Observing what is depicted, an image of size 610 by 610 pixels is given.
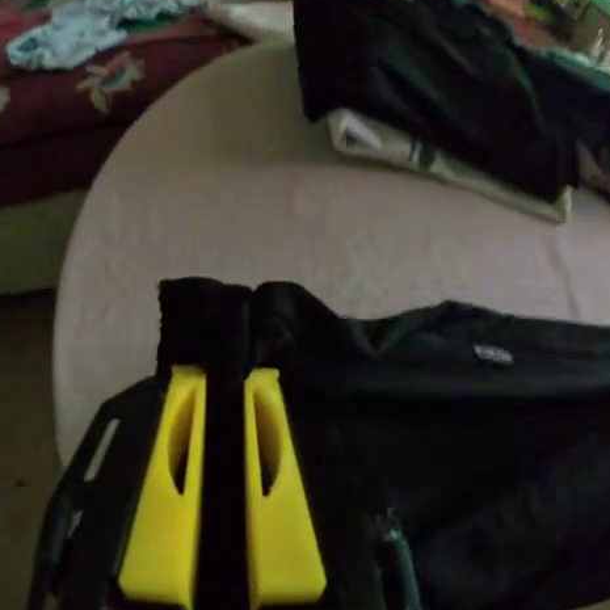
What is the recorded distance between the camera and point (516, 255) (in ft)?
1.496

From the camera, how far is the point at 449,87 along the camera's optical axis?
41.9 cm

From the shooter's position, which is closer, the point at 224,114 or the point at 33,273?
the point at 224,114

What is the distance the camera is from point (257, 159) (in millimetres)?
435

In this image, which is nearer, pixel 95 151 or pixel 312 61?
pixel 312 61

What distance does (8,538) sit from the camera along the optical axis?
0.783 meters

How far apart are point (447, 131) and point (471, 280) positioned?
18.1 cm

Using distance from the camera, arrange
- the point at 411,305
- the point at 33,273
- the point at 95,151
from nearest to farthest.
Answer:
the point at 411,305 → the point at 95,151 → the point at 33,273

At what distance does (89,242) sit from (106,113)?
14.71 inches

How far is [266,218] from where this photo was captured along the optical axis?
1.300ft

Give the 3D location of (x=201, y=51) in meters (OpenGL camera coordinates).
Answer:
(-0.181, 0.530, -0.654)

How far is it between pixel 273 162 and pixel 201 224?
128 millimetres

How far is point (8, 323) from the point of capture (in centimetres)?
108.8

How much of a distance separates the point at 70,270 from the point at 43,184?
0.466 m

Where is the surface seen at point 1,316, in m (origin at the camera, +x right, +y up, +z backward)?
(-1.143, 0.002, -1.093)

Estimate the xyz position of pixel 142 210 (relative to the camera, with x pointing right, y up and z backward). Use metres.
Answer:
(-0.174, 0.110, -0.376)

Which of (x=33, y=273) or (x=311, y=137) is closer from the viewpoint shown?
(x=311, y=137)

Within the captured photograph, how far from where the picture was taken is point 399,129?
0.419m

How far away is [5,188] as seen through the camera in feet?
1.939

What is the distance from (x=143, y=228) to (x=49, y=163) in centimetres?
43.8

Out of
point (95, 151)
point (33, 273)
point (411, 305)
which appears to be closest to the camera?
point (411, 305)

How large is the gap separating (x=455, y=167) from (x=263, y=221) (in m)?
0.271

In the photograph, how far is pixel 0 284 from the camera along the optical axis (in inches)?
35.10
